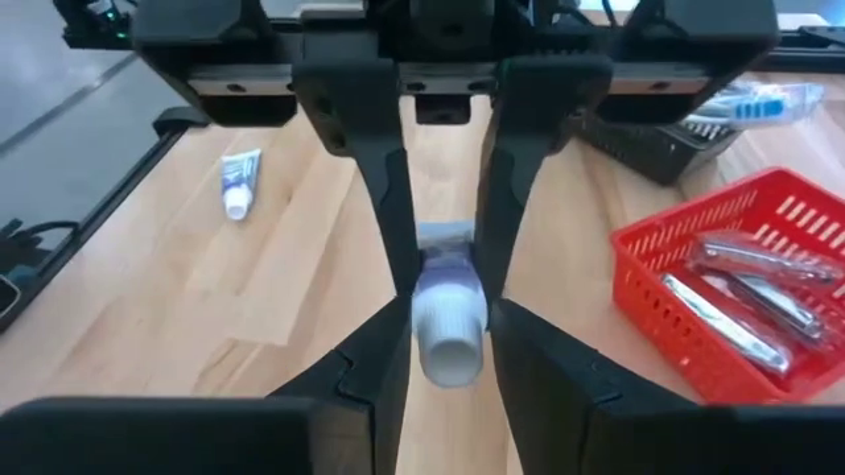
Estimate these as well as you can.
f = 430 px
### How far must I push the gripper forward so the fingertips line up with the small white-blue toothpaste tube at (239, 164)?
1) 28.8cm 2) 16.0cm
1

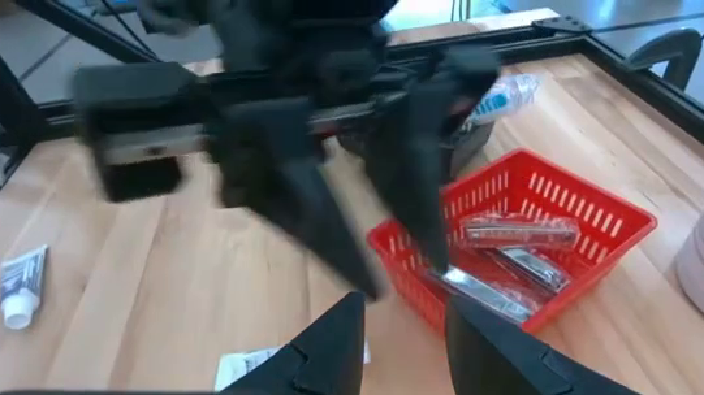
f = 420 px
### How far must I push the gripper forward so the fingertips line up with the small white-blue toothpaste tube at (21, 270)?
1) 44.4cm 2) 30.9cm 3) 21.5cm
3

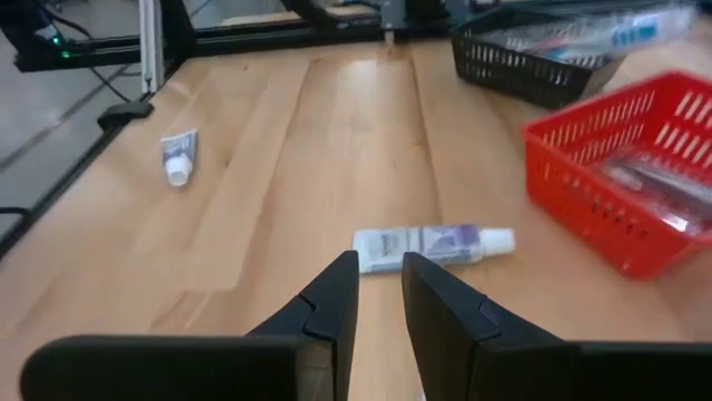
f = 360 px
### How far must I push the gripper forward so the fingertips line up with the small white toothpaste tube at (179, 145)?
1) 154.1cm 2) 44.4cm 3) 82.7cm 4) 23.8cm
4

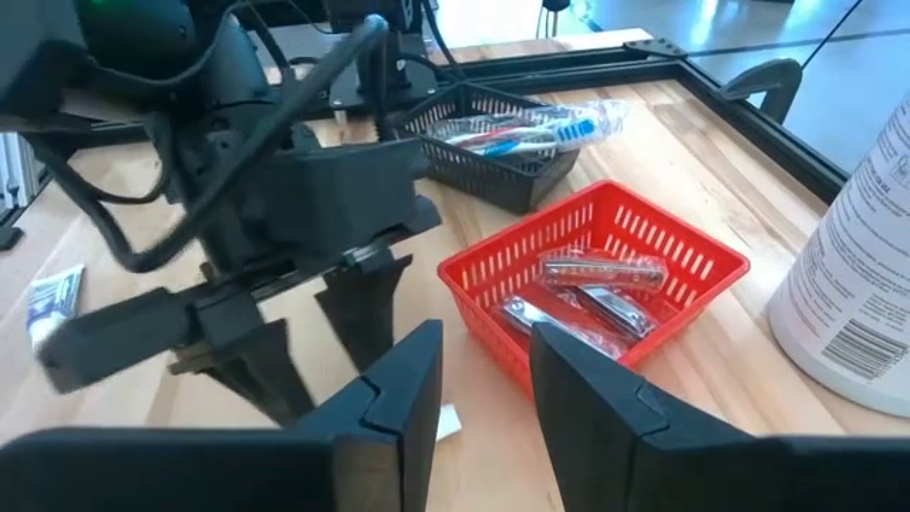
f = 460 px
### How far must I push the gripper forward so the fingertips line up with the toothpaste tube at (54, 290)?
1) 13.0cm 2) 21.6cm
2

